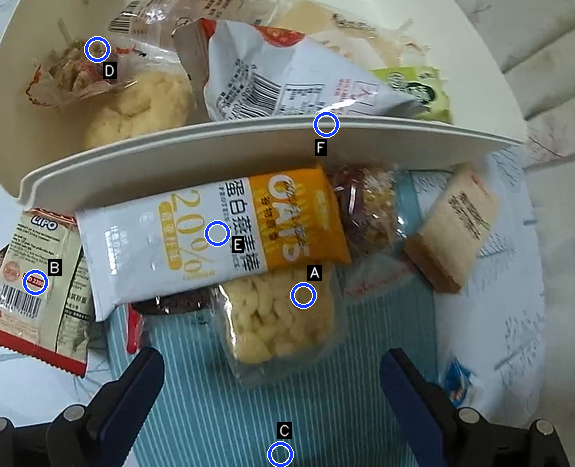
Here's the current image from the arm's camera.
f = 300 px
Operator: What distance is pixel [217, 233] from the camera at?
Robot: 126 millimeters
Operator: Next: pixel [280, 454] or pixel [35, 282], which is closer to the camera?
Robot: Pixel [35, 282]
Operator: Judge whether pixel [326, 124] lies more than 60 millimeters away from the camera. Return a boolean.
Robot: True
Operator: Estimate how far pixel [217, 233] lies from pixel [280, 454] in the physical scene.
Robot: 150 millimeters
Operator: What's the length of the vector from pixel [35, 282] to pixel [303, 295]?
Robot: 145 millimeters
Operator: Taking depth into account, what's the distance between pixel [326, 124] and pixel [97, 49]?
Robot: 147 millimeters
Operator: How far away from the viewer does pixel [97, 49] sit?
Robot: 130 millimeters
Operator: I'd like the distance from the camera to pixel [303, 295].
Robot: 151 millimeters
